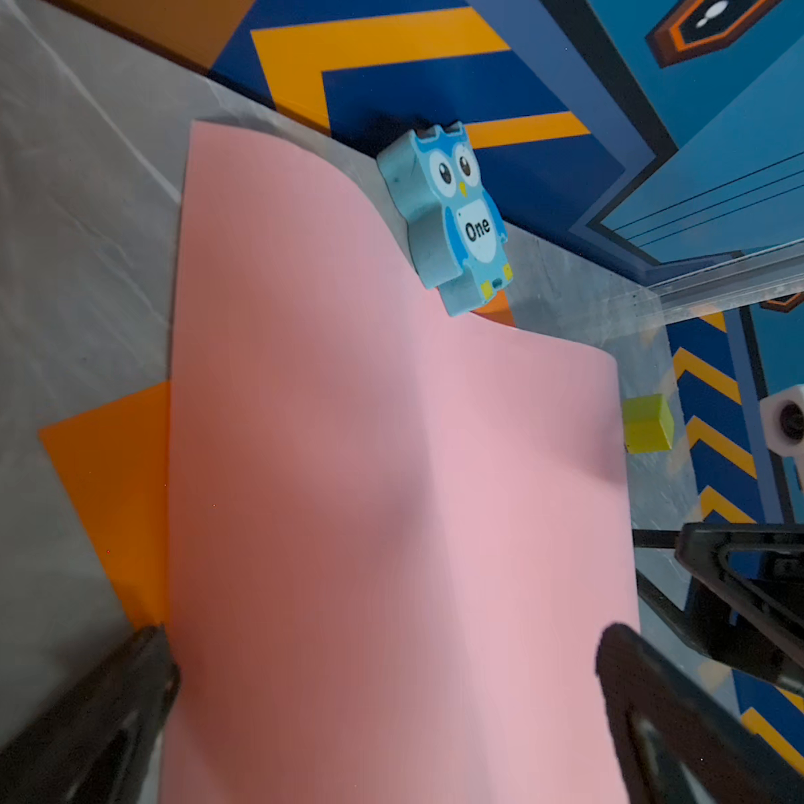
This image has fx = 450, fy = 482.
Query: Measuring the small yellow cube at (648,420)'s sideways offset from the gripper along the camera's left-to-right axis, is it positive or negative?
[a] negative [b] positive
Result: [b] positive
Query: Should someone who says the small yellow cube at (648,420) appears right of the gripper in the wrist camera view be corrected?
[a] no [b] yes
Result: [a] no
